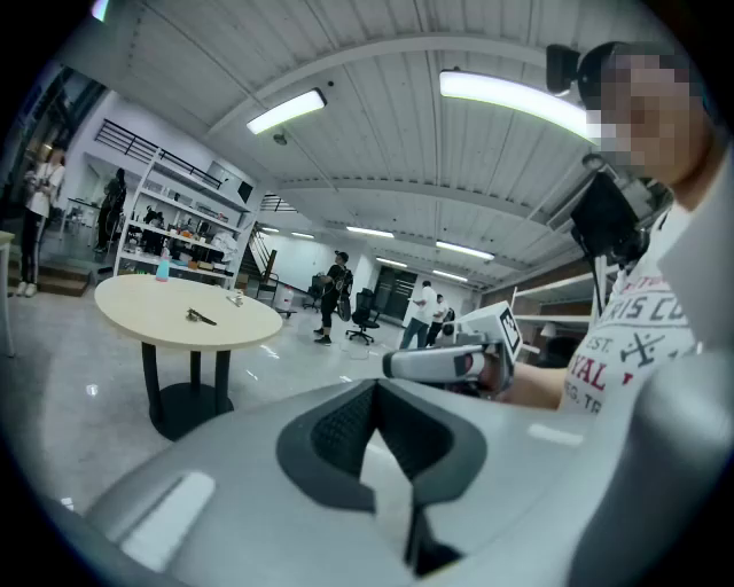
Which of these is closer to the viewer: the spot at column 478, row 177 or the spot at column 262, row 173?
the spot at column 478, row 177
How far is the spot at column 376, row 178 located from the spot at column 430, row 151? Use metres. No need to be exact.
about 0.7 metres
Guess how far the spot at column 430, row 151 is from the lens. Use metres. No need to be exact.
about 1.0 metres
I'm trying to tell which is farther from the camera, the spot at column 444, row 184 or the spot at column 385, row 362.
the spot at column 444, row 184
